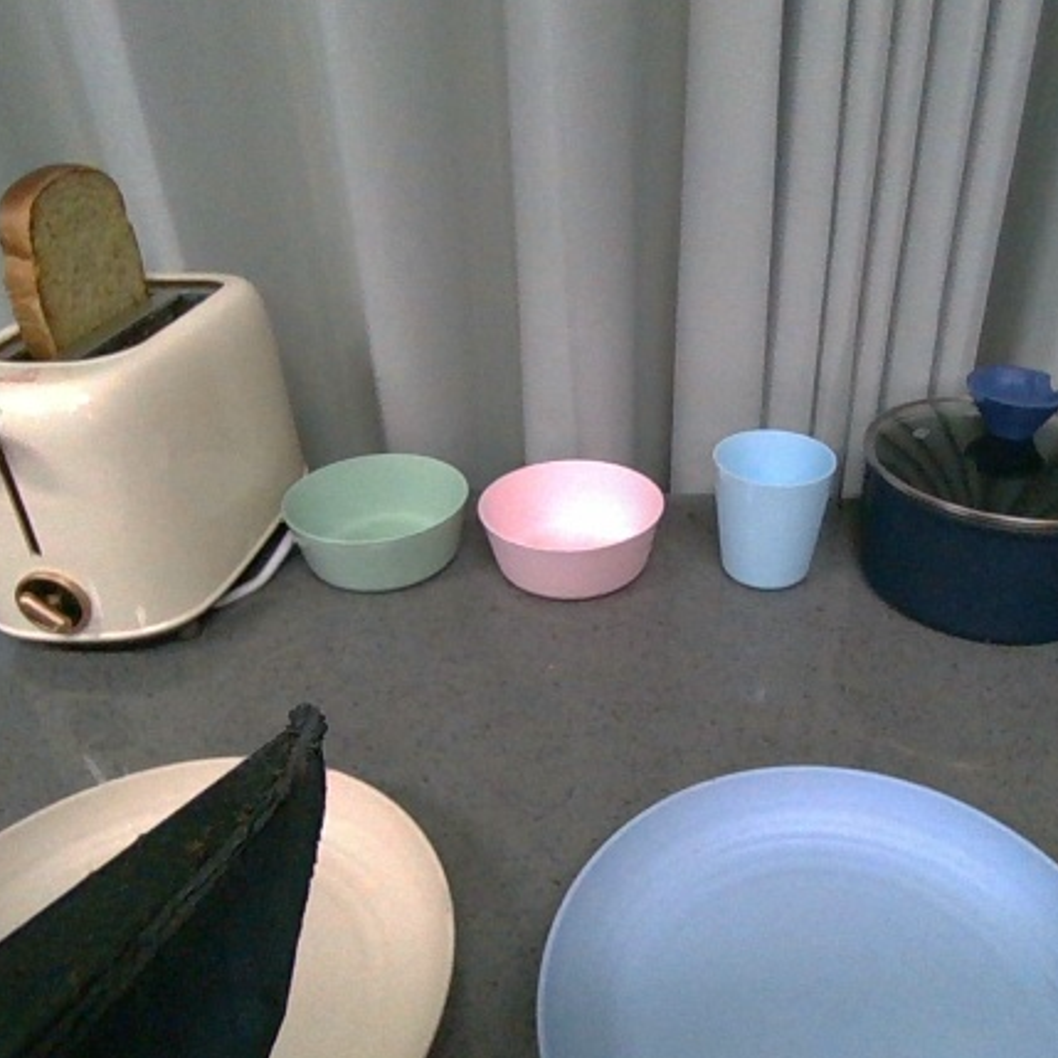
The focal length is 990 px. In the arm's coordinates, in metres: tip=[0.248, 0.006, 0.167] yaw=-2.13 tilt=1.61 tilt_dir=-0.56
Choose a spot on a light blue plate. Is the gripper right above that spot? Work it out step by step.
Light blue plate: at (849, 965)
Where the gripper would land: below the picture
Offset right in the picture ≈ 0.067 m
Offset up in the picture ≈ 0.186 m
Picture right, in the arm's axes = (cos(yaw), sin(yaw)) = (cos(-2.13), sin(-2.13)) = (-0.531, -0.848)
Picture up, in the arm's axes = (-sin(yaw), cos(yaw)) = (0.848, -0.531)
Move = offset right · picture right + offset up · picture up = 0.067 · (-0.531, -0.848) + 0.186 · (0.848, -0.531) = (0.122, -0.156) m
New position = tip + move = (0.248, 0.006) + (0.122, -0.156) = (0.370, -0.150) m
Length of the move = √(0.122² + (-0.156)²) = 0.198 m
Lined up (within 0.02 m)? 0.198 ≥ 0.02, so no
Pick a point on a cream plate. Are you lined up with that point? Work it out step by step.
Cream plate: at (385, 906)
Where the gripper would land: below the picture
Offset right in the picture ≈ -0.118 m
Offset up in the picture ≈ 0.200 m
Picture right, in the arm's axes = (cos(yaw), sin(yaw)) = (cos(-2.13), sin(-2.13)) = (-0.531, -0.848)
Picture up, in the arm's axes = (-sin(yaw), cos(yaw)) = (0.848, -0.531)
Move = offset right · picture right + offset up · picture up = -0.118 · (-0.531, -0.848) + 0.200 · (0.848, -0.531) = (0.232, -0.006) m
New position = tip + move = (0.248, 0.006) + (0.232, -0.006) = (0.480, 0.000) m
Length of the move = √(0.232² + (-0.006)²) = 0.232 m
Lined up (within 0.02 m)? 0.232 ≥ 0.02, so no
